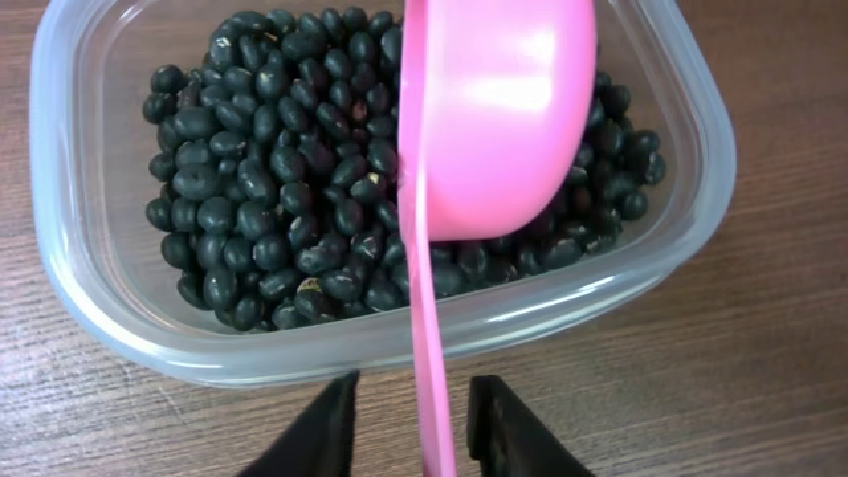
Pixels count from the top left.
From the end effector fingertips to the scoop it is 7.1 cm.
